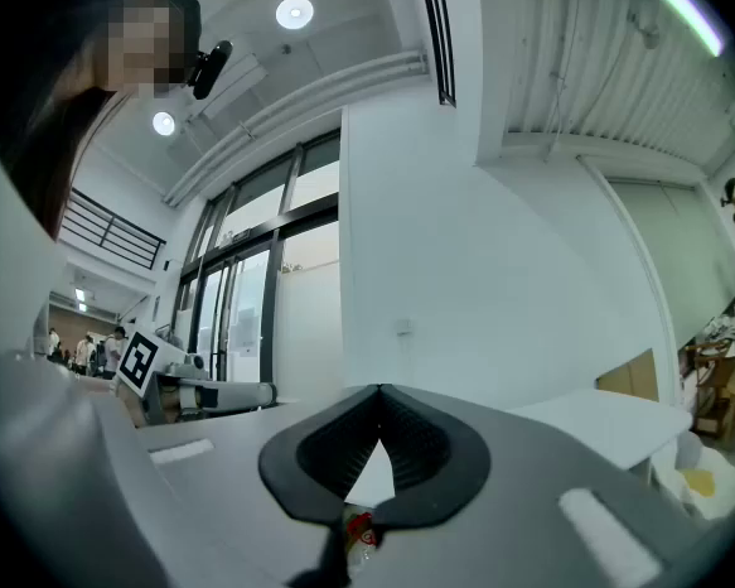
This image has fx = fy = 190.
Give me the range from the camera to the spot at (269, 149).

2.80 m

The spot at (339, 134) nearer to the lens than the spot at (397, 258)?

No

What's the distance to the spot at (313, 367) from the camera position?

1.49 m

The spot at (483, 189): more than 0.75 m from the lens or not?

Yes

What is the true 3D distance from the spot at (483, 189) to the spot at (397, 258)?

0.84 m

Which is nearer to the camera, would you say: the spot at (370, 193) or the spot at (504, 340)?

The spot at (504, 340)

